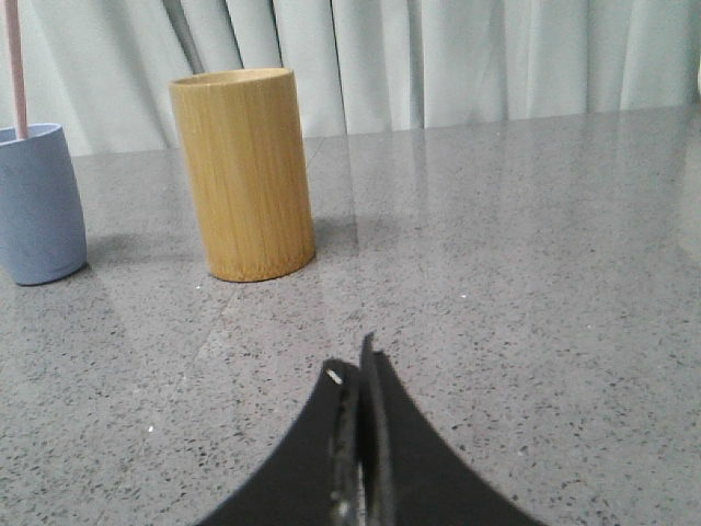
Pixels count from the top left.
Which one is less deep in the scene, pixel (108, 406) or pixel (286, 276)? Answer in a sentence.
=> I'd say pixel (108, 406).
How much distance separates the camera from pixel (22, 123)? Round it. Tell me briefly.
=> About 35 cm.
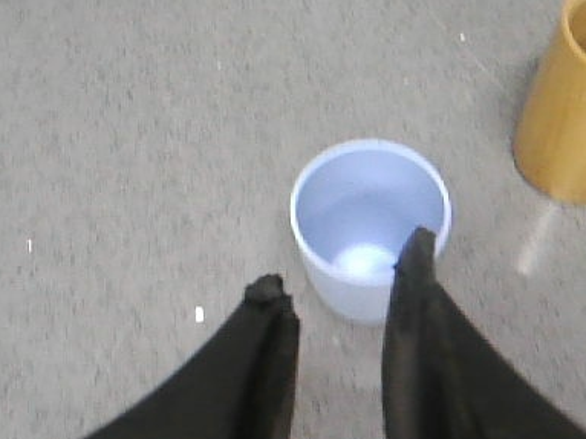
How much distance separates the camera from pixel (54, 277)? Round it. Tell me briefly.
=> About 48 cm.
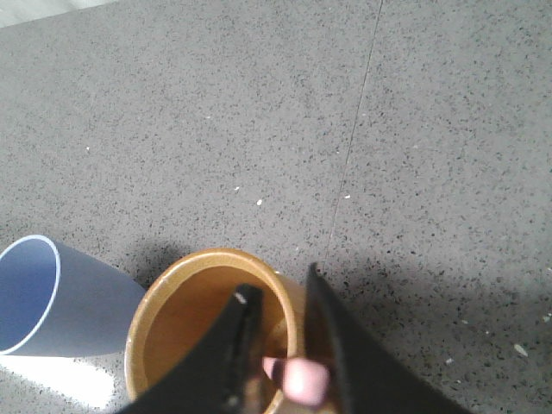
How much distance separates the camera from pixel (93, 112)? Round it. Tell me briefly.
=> About 52 cm.
